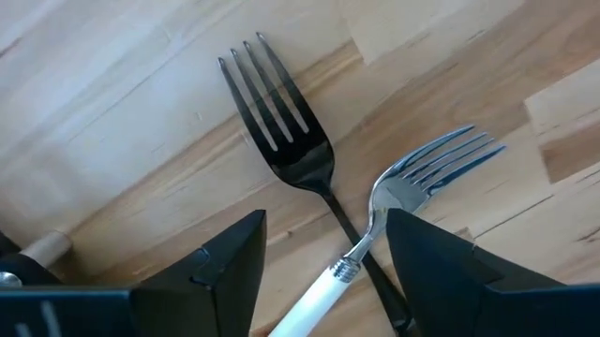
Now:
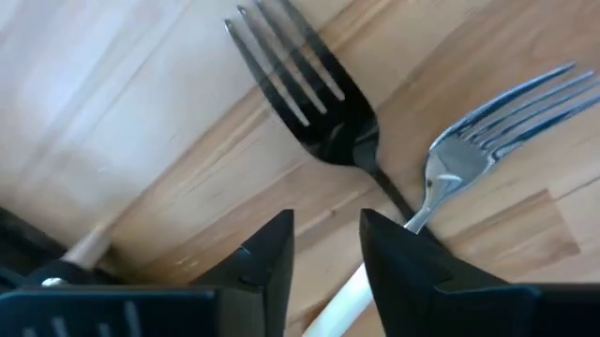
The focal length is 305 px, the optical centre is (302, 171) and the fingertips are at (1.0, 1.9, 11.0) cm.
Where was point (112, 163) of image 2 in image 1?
[93, 165]
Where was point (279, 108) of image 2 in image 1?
[255, 134]
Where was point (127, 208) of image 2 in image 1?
[100, 210]
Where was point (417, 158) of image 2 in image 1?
[365, 190]
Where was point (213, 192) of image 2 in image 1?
[185, 202]
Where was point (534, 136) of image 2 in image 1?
[453, 180]
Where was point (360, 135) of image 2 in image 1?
[319, 164]
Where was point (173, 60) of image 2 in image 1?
[169, 84]
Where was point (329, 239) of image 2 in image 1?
[285, 259]
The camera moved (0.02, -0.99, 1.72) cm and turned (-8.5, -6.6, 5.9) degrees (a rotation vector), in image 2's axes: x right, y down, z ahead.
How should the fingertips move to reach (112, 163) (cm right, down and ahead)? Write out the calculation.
Same point in image 1: (93, 165)
Lens distortion: small
With the camera's turn undone = (93, 165) rotated by (8.5, 6.6, -5.9) degrees = (138, 140)
Shift in x = 138 - 112 = 26 px
Pixels from centre = 138 - 302 = -164 px
Depth = (focal length * move right - pixels from centre * move ahead) / shift = (305 * 0.02 - (-164) * 1.72) / 26 = (6.1 - (-282.08)) / 26 = 288.18 / 26 = 11.1 cm
Right of the camera = (x - centre x) * depth / focal length = (112 - 302) * 11.1 / 305 = -6.9 cm
Down from the camera = (y - centre y) * depth / focal length = (163 - 171) * 11.1 / 305 = -0.3 cm
From the fingertips = (right, down, depth) - fingertips = (-6.9, -0.3, 11.1) - (1.0, 1.9, 11.0) = (-7.9, -2.2, 0.1) cm
Between the fingers? no
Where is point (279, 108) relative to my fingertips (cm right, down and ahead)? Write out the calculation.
Same point in image 1: (255, 134)
Lens distortion: small
With the camera's turn undone = (255, 134) rotated by (8.5, 6.6, -5.9) degrees = (284, 91)
Shift in y = 91 - 108 = -17 px
Pixels from centre = 91 - 171 = -80 px
Depth = (focal length * move down - pixels from centre * move ahead) / shift = (305 * (-0.99) - (-80) * 1.72) / (-17) = (-301.95 - (-137.6)) / (-17) = -164.35 / (-17) = 9.7 cm
Right of the camera = (x - centre x) * depth / focal length = (279 - 302) * 9.7 / 305 = -0.7 cm
Down from the camera = (y - centre y) * depth / focal length = (108 - 171) * 9.7 / 305 = -2.0 cm
From the fingertips = (right, down, depth) - fingertips = (-0.7, -2.0, 9.7) - (1.0, 1.9, 11.0) = (-1.7, -3.9, -1.3) cm
Between the fingers? no
